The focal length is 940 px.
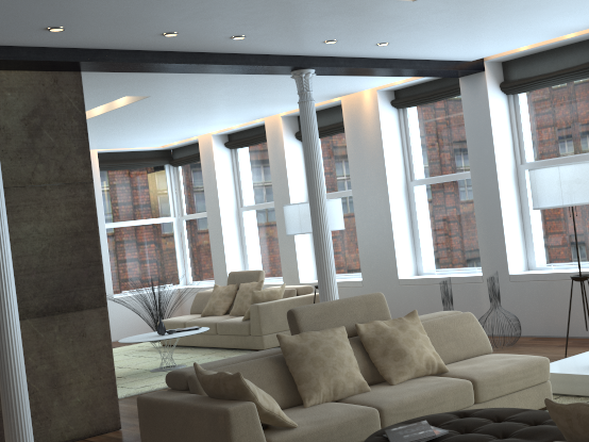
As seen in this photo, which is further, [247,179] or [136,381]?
[247,179]

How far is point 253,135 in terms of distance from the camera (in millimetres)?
14227

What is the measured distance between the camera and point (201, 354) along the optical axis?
11957 millimetres

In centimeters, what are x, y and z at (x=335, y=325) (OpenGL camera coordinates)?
(27, -68, -616)

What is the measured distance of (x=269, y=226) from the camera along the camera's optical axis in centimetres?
1420

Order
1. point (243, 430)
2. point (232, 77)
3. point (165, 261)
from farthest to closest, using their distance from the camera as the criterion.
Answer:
point (165, 261) > point (232, 77) > point (243, 430)

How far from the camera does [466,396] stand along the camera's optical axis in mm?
5822

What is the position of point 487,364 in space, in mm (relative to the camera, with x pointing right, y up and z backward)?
(1290, -962, -6234)

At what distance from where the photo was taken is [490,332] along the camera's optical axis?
33.9ft

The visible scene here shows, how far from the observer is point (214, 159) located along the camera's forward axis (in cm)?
1465

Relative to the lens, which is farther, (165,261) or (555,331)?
(165,261)

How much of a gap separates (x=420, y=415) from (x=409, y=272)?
6073 mm

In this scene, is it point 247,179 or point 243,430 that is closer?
point 243,430

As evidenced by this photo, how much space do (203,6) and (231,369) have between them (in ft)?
8.03

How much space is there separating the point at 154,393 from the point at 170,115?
6.66 m

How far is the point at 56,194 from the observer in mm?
7631

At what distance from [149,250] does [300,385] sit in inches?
418

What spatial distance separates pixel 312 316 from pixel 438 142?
5.62m

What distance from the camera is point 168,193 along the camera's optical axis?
16.3m

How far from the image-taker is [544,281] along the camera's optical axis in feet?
31.7

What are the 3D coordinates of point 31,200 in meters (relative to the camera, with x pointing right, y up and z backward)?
(-2.01, 0.16, -7.51)

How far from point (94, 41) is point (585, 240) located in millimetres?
5335

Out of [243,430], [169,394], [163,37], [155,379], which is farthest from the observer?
[155,379]
